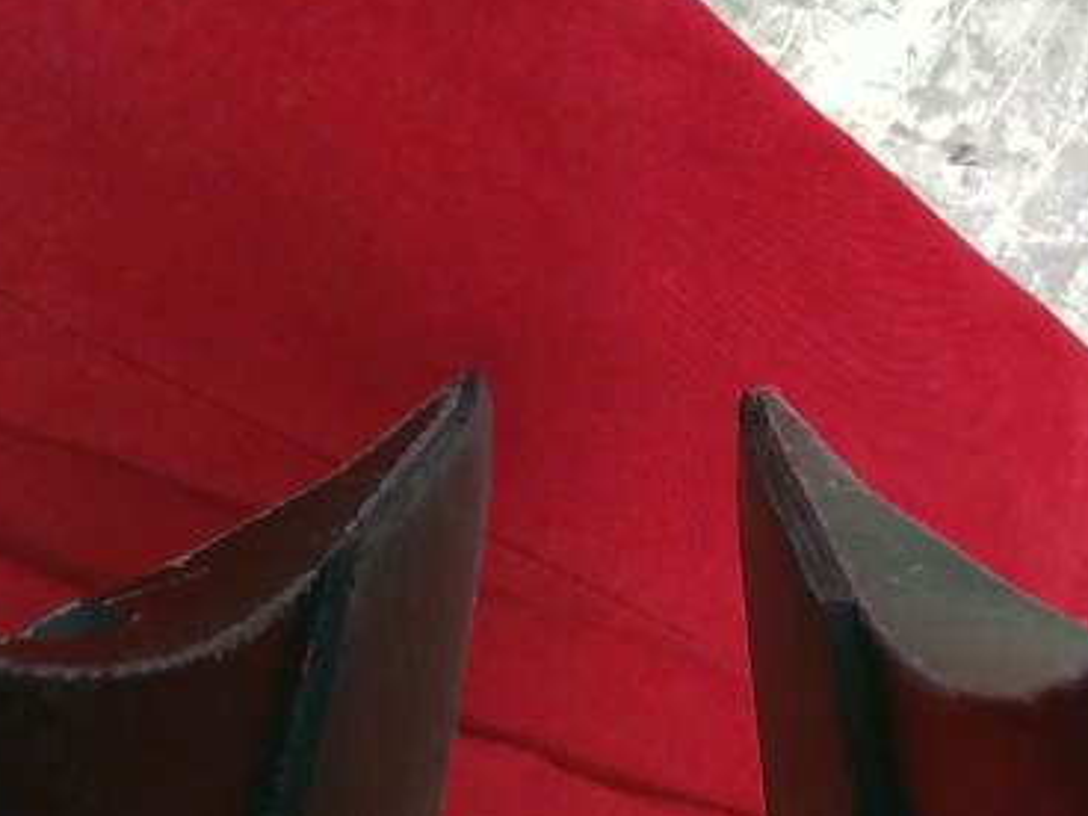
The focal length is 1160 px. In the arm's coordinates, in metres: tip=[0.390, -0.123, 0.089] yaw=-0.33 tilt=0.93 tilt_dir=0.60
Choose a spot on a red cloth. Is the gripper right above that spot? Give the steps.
Red cloth: pixel (193, 96)
Where the gripper would land: (373, 313)
Offset right in the image ≈ -0.029 m
Offset up in the image ≈ 0.039 m
Image right, in the arm's axes = (cos(yaw), sin(yaw)) = (cos(-0.33), sin(-0.33)) = (0.946, -0.324)
Image up, in the arm's axes = (-sin(yaw), cos(yaw)) = (0.324, 0.946)
Move = offset right × image right + offset up × image up = -0.029 × (0.946, -0.324) + 0.039 × (0.324, 0.946) = (-0.015, 0.046) m
Goal = tip + move = (0.390, -0.123) + (-0.015, 0.046) = (0.375, -0.077) m
Distance to move = √((-0.015)² + 0.046²) = 0.048 m
Lined up (within 0.02 m)? 0.048 ≥ 0.02, so no
